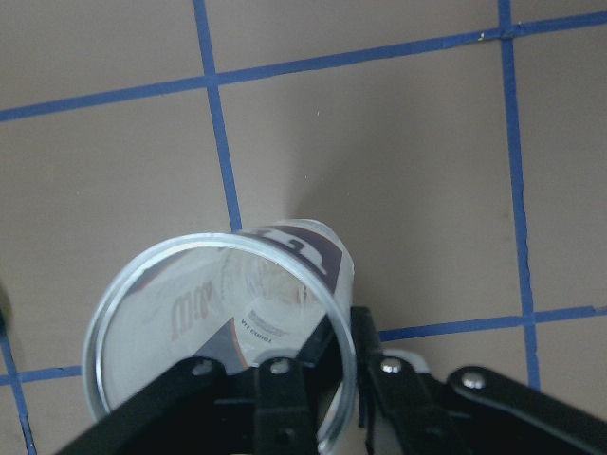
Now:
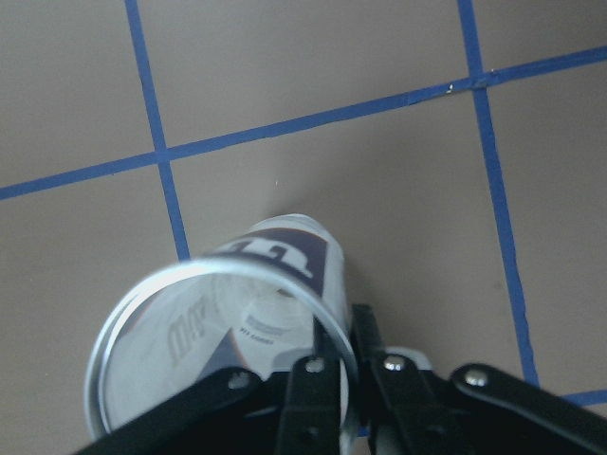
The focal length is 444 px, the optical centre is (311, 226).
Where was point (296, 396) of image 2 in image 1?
on the gripper
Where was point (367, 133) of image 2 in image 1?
[404, 72]
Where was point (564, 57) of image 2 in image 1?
[583, 16]
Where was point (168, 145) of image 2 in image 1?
[217, 70]
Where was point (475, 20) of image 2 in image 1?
out of view
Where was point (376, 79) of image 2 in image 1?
[416, 22]
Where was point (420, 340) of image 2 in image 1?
[435, 260]
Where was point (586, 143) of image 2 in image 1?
[593, 95]
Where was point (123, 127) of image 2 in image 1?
[174, 50]
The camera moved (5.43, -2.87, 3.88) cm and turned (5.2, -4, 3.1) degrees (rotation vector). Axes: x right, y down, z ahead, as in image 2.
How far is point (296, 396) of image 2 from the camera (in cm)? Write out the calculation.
Same point in image 1: it moves with the camera, so can't triangulate
Estimated depth ≈ 10.1 cm
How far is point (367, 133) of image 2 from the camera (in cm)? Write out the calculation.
Same point in image 1: (404, 72)
Lens distortion: small
With the camera's turn undone = (404, 72) rotated by (-5.2, 4, -3.1) degrees = (426, 108)
Shift in x = 426 - 367 = 59 px
Pixels from centre = 426 - 311 = 115 px
Depth = (focal length * move right - pixels from centre * move ahead) / shift = (444 * 5.43 - 115 * 3.88) / 59 = (2410.92 - 446.2) / 59 = 1964.72 / 59 = 33.3 cm
